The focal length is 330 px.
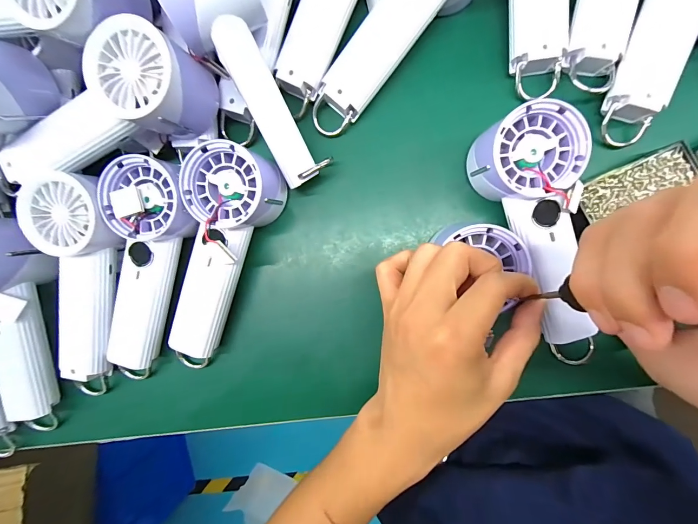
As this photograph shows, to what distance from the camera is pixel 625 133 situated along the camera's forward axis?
0.917 ft

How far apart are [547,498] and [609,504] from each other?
1.84 inches

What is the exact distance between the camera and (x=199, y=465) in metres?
1.217

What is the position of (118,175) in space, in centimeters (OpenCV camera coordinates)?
(-17.7, -6.7, 25.2)

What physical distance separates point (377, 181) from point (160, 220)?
182 millimetres

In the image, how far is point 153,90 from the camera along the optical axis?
222mm

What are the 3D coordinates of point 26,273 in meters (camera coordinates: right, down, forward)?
(-0.278, 0.010, 0.282)

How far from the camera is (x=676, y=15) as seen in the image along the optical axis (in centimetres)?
24.5

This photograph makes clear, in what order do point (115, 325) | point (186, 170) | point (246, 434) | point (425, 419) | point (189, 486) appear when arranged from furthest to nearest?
point (246, 434), point (189, 486), point (115, 325), point (186, 170), point (425, 419)

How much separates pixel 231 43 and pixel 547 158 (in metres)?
0.238

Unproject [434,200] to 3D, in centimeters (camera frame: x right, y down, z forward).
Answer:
(7.6, -5.5, 29.2)

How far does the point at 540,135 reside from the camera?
9.05 inches

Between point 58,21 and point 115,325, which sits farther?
point 115,325

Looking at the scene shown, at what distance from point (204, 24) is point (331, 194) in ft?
0.490

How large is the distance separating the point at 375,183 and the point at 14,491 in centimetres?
62.0

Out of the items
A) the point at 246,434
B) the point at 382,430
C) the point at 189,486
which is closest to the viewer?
the point at 382,430

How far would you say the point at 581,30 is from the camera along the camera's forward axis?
10.04 inches

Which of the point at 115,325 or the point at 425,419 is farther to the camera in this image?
the point at 115,325

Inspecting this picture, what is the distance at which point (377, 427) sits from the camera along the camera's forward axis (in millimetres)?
213

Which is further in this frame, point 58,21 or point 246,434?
point 246,434

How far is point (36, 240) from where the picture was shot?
0.846ft

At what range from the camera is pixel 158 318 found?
0.931 ft

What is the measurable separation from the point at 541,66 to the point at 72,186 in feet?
1.260
